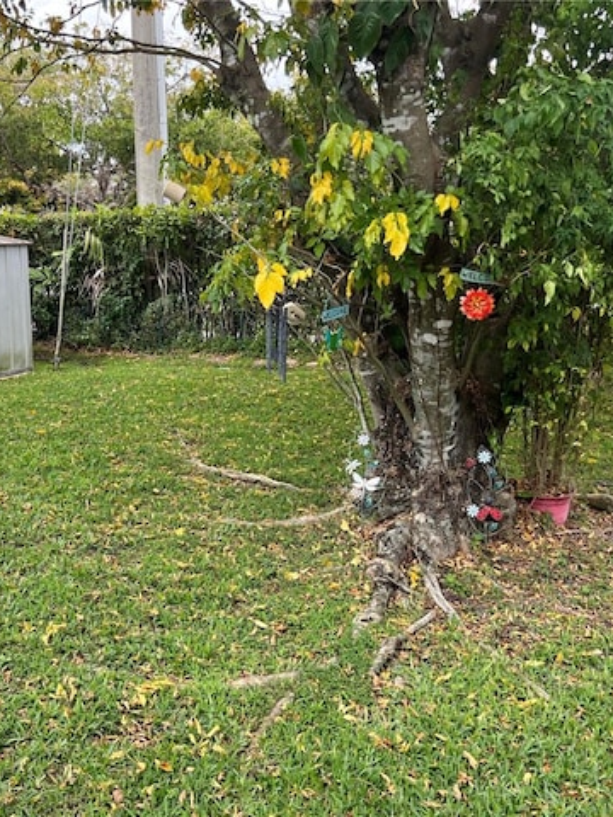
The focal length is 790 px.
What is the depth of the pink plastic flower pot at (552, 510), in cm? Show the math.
Endpoints: (530, 506), (571, 506)
Actual span ≈ 18.9 cm
Span in the image = 571 - 530 = 41 px
Depth = focal length · actual span / span in the image = 790 · 18.9 / 41 = 364.2 cm
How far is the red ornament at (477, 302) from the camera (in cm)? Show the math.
Endpoints: (459, 304), (495, 304)
Actual span ≈ 12.9 cm
Span in the image = 495 - 459 = 36 px
Depth = focal length · actual span / span in the image = 790 · 12.9 / 36 = 283.1 cm
